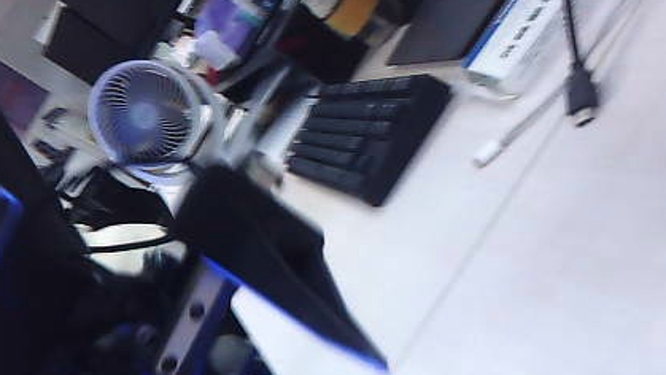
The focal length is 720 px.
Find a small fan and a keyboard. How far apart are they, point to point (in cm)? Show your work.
Small fan: pixel (158, 119), depth ~ 136.7 cm
Keyboard: pixel (363, 132), depth ~ 76.9 cm
Offset across the image ~ 36.4 cm
Depth offset = 136.7 - 76.9 = 59.8 cm
Distance = sqrt(offset across the image**2 + depth offset**2) = sqrt(36.4**2 + 59.8**2) = 70.0 cm
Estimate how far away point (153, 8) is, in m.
1.297
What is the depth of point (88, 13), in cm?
135.2
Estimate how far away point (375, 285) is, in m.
0.627
